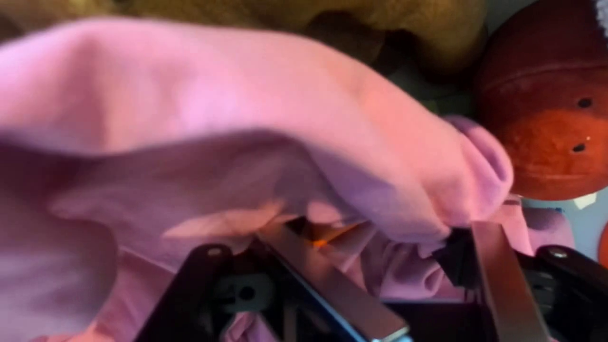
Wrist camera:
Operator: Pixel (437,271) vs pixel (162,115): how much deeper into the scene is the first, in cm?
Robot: 4.8 cm
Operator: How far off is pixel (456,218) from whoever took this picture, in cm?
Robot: 12.1 cm
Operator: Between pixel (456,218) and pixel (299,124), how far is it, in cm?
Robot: 6.8 cm
